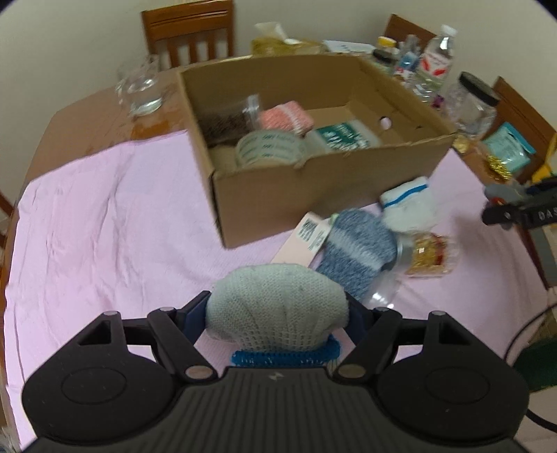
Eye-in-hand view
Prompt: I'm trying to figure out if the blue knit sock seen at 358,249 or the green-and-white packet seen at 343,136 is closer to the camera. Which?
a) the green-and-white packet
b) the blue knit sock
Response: b)

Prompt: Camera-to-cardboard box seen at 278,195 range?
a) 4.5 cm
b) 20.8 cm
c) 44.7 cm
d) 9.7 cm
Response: b)

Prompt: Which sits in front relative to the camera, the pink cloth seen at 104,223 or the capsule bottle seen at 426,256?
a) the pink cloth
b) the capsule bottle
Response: b)

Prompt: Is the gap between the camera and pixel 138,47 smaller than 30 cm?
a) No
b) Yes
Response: a)

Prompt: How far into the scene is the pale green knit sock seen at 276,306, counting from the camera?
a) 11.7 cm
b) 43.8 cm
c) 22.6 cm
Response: a)

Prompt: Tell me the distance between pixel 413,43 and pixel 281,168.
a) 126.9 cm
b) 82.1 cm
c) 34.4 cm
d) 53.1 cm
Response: d)

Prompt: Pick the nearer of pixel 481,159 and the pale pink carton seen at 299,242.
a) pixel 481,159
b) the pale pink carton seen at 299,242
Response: b)

